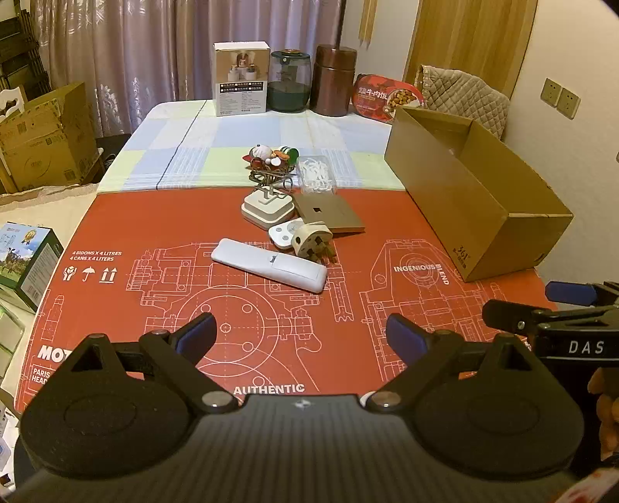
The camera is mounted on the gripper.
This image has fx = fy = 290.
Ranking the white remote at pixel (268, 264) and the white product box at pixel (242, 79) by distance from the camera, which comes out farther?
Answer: white product box
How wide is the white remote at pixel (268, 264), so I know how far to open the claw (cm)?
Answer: 3.5
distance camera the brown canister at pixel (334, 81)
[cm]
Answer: 66.0
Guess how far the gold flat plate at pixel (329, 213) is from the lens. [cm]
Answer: 42.2
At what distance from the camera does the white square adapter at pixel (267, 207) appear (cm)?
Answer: 40.0
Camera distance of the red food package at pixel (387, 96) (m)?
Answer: 0.700
